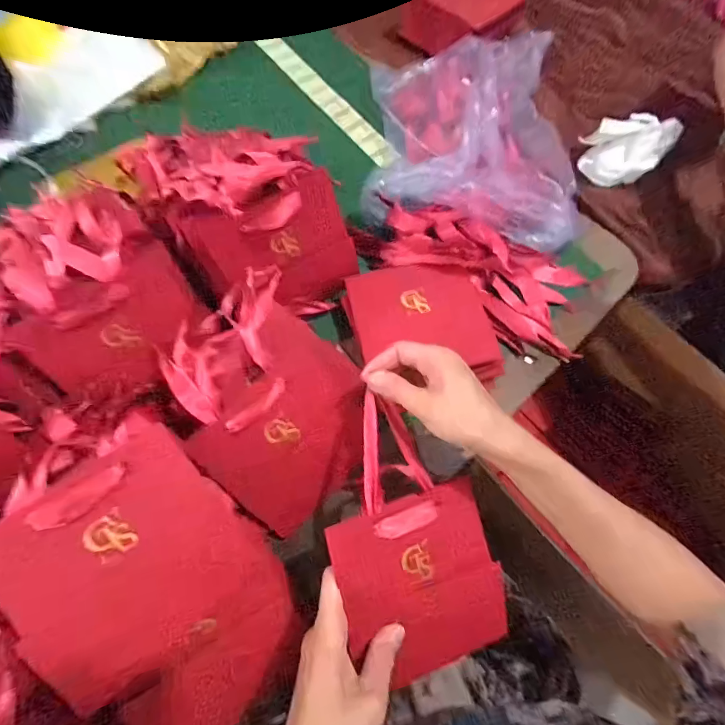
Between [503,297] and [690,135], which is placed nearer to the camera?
[503,297]

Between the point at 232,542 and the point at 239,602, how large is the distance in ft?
0.16

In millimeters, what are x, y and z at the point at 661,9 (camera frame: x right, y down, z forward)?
(522, -615, 685)

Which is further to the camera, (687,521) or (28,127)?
(687,521)

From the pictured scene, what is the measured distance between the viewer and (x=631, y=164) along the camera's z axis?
0.54 m

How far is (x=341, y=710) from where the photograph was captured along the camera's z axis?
0.840ft

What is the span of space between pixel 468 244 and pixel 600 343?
16.51 inches

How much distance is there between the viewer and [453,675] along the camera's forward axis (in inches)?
15.97

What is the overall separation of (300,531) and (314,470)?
58 millimetres

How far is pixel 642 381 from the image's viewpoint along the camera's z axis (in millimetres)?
672

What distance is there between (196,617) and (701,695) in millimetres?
375

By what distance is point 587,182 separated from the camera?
556mm

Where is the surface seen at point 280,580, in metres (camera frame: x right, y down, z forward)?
(-0.075, 0.198, 0.358)

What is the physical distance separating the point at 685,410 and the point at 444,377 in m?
0.56

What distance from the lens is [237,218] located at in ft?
1.22

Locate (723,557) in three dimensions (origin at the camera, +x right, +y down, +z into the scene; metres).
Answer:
(0.629, 0.339, 0.685)

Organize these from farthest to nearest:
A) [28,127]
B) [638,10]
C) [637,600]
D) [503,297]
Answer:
[638,10]
[28,127]
[503,297]
[637,600]

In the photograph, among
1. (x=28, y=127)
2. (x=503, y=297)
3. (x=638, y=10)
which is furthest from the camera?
(x=638, y=10)

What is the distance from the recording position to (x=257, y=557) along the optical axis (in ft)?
1.16

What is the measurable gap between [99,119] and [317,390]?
20.64 inches

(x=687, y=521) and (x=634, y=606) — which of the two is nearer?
(x=634, y=606)

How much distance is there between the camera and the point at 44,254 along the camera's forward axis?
37.4cm

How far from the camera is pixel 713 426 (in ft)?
1.99
